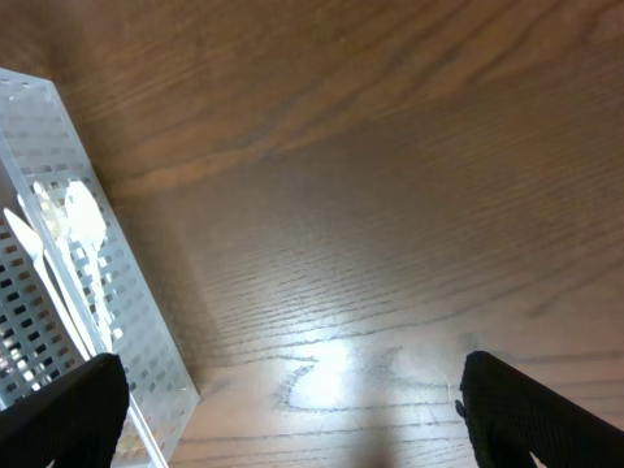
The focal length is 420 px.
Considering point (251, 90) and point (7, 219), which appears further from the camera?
point (7, 219)

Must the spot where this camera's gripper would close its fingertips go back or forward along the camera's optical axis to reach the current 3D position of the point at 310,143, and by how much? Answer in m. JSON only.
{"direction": "forward", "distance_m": 0.227}

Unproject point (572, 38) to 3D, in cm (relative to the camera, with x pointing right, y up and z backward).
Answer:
(16.8, 12.7, -28.1)

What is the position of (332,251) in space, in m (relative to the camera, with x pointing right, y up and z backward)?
(0.015, -0.014, -0.340)

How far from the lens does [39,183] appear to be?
28.7 cm

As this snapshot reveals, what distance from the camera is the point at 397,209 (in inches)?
12.77

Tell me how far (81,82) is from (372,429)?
1.272 feet

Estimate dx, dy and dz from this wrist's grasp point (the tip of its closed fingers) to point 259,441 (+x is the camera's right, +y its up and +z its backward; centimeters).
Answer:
(-4.4, -16.2, -30.1)

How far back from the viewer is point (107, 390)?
83 mm

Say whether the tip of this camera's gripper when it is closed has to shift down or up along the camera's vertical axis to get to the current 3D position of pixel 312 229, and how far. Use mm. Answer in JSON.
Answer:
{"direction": "up", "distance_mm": 38}

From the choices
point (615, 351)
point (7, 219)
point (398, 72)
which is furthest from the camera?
point (7, 219)

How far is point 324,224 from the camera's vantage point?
1.101 feet

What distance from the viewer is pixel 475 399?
0.299ft

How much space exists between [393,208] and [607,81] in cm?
15.9

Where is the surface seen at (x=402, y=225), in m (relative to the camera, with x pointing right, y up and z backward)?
(0.068, 0.007, -0.326)

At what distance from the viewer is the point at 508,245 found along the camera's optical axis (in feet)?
1.04

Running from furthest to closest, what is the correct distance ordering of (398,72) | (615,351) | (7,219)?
(7,219) → (615,351) → (398,72)

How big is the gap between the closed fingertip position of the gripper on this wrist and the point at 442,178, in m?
0.25

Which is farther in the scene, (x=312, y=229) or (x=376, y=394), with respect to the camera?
(x=376, y=394)

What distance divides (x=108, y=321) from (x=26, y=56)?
236 millimetres

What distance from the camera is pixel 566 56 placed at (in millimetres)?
284

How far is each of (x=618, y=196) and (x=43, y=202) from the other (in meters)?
0.40

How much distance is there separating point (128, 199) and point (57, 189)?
0.06m

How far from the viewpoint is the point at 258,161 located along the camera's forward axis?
33.2 centimetres

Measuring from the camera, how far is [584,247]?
310 mm

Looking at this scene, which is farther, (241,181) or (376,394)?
(376,394)

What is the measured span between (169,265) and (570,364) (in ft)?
1.09
